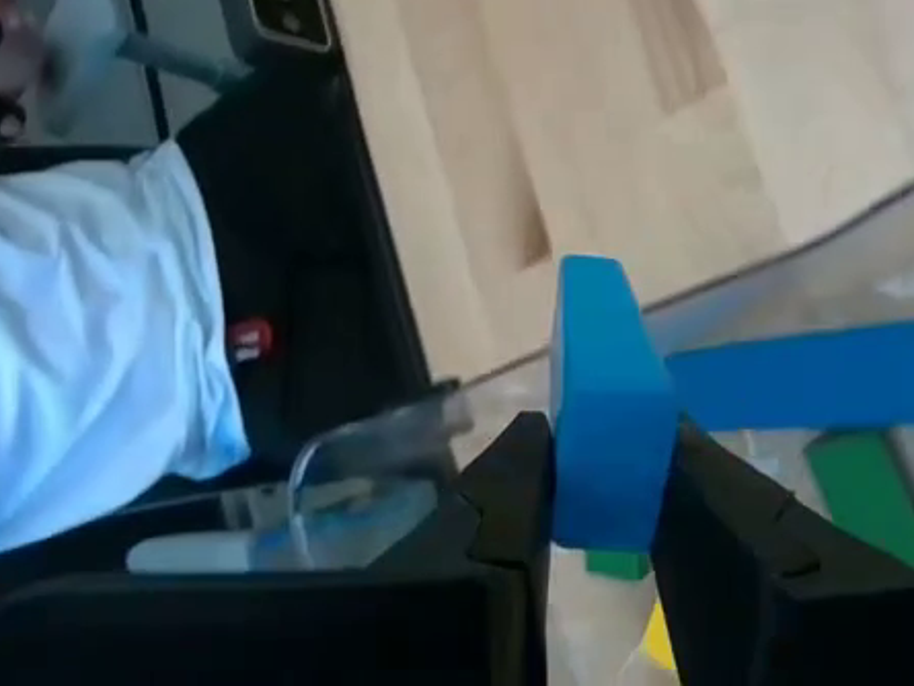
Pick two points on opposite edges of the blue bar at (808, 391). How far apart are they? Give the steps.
Physical span ≈ 3.0 cm
Edge pixels: (803, 333), (812, 427)
Span in the image = √((812 − 803)² + (427 − 333)²) = 94 px
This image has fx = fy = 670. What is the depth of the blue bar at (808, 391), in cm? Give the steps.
Distance = focal length × physical span / span in the image = 670 × 3.0 / 94 = 21.4 cm
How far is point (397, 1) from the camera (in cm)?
34.0
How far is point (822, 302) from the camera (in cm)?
23.4
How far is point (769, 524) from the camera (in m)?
0.07
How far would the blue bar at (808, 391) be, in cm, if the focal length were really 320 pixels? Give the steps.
Distance = focal length × physical span / span in the image = 320 × 3.0 / 94 = 10.2 cm
